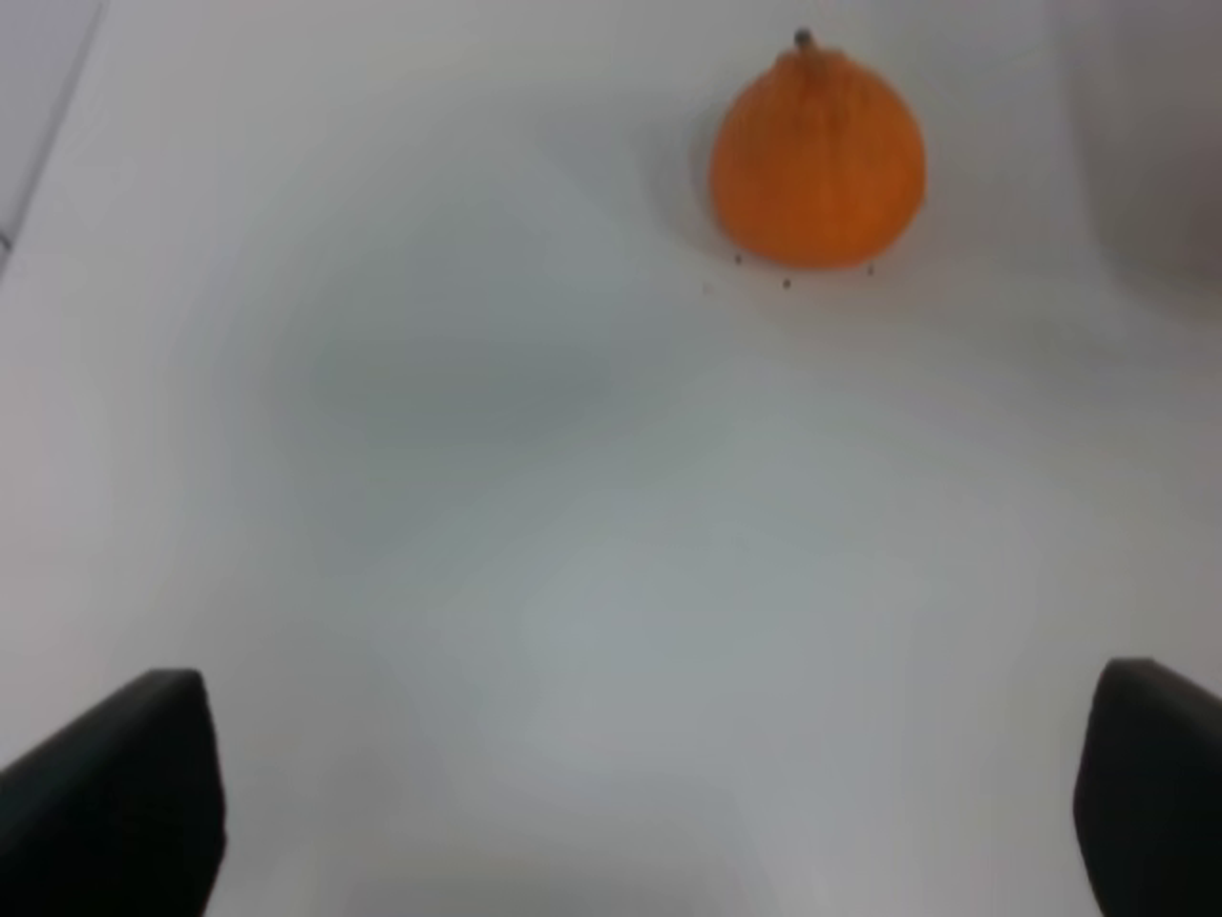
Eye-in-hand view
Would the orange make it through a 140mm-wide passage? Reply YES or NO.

YES.

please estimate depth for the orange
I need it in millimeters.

Around 414mm.

